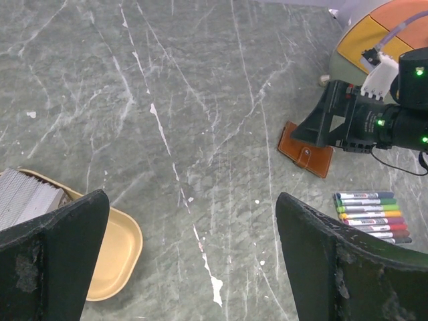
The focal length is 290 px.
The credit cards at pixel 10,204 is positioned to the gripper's left.
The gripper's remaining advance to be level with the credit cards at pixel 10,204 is 7.4 centimetres.
